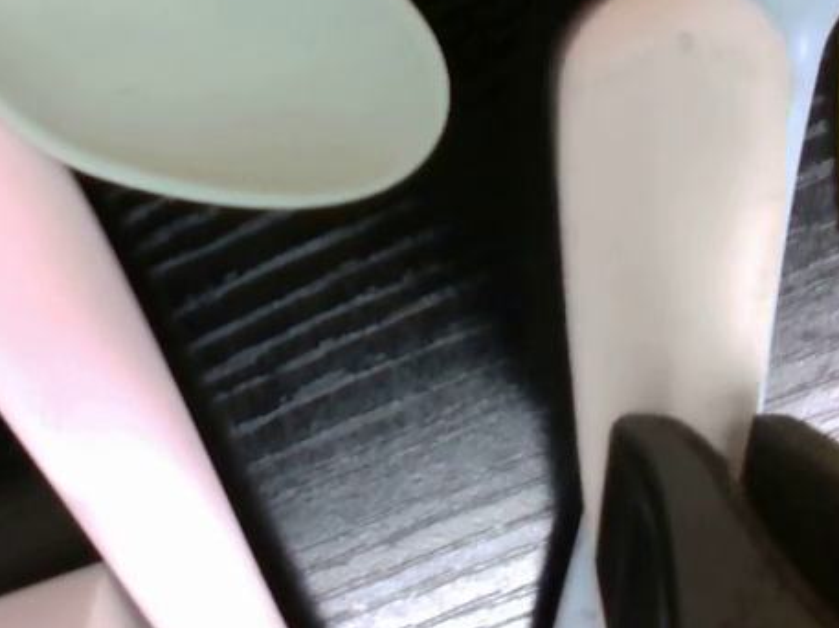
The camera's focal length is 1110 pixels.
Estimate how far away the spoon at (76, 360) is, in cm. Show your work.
Physical size ≈ 1.9 cm
Endpoints: (2, 412), (142, 315)
Size in the image = √((142 − 2)² + (412 − 315)²) = 170 px
Depth = focal length × physical size ÷ size in the image = 1110 × 1.9 ÷ 170 = 12.4 cm
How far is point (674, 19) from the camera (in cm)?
10.7
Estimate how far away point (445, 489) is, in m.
0.135
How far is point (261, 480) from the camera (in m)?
0.136
